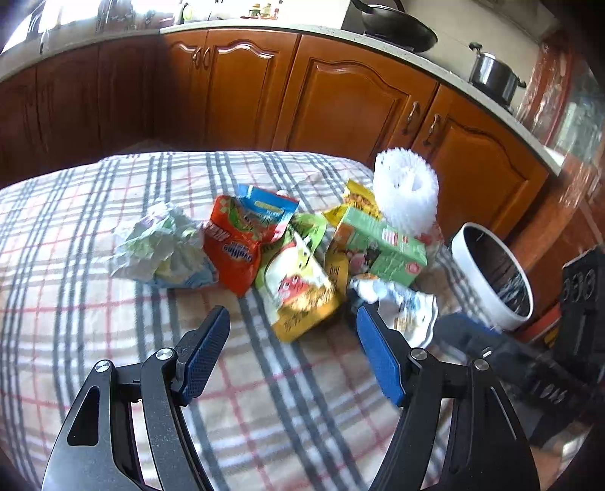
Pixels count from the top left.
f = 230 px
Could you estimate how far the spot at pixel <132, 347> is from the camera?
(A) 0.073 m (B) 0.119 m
B
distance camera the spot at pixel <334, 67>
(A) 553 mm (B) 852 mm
A
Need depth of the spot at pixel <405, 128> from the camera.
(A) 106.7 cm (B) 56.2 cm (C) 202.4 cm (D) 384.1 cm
B
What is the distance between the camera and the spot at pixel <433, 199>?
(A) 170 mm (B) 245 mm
A
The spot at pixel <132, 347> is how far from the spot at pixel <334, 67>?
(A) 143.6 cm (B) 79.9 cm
B
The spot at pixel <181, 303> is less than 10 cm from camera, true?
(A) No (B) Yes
A
